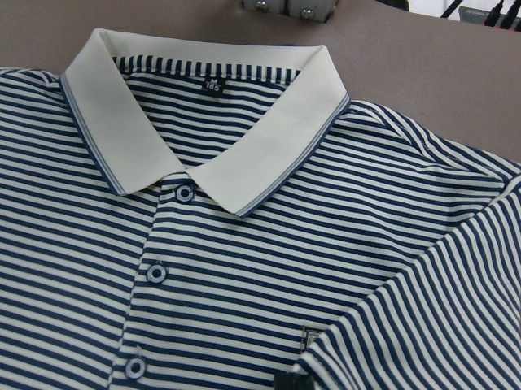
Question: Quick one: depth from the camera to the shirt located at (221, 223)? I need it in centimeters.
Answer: The shirt located at (221, 223) sits about 22.4cm away.

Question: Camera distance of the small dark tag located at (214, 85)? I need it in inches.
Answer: Somewhere near 9.8in.

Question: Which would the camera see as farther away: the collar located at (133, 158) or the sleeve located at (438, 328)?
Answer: Farther: the collar

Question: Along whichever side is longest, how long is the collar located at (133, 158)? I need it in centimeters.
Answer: Approximately 15.8cm.

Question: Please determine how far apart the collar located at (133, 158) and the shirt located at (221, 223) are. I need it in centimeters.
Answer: Estimated: 6.9cm.

